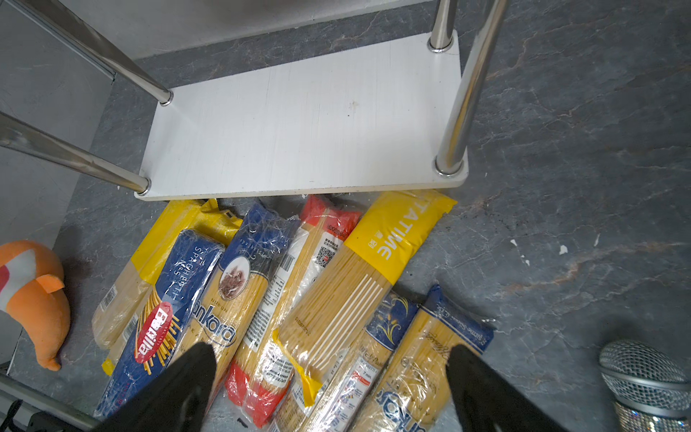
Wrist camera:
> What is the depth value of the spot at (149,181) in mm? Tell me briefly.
Around 399 mm.
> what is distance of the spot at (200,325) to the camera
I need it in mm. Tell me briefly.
Maybe 312 mm.
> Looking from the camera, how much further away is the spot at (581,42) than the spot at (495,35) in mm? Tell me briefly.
That's about 202 mm.
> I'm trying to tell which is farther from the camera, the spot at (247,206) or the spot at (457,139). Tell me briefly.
It would be the spot at (247,206).
